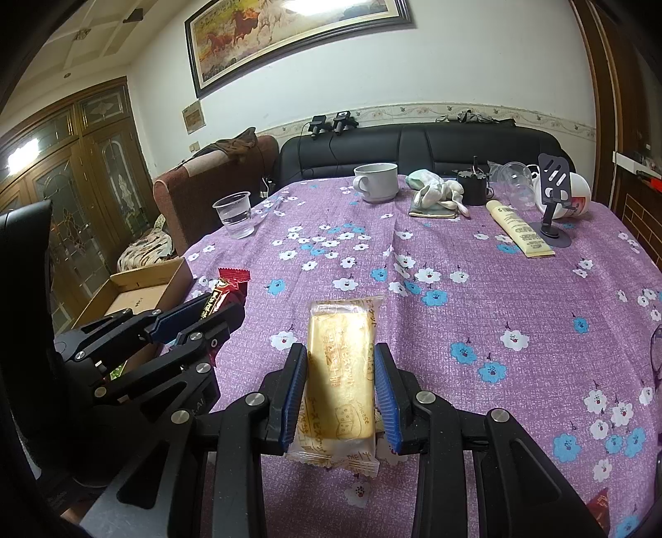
Operator: Could you estimate how far the surface at (x=165, y=243) is from the camera? A rough figure will do.
Robot: Approximately 1.75 m
Operator: how about the white mug at (x=377, y=182), is it farther than 0.6 m from the camera
Answer yes or no.
Robot: No
Operator: Is the yellow cheese biscuit packet at (x=340, y=372) or is the surface at (x=454, y=155) the farther one from the camera?
Robot: The surface at (x=454, y=155)
Operator: Based on this photo, what's the distance between the white mug at (x=377, y=182) and the surface at (x=428, y=136)? A rough figure will do.
Robot: Approximately 1.05 m
Operator: Work out how far the surface at (x=374, y=70) is from the yellow cheese biscuit packet at (x=340, y=372). A rough figure will do.
Robot: Approximately 1.77 m
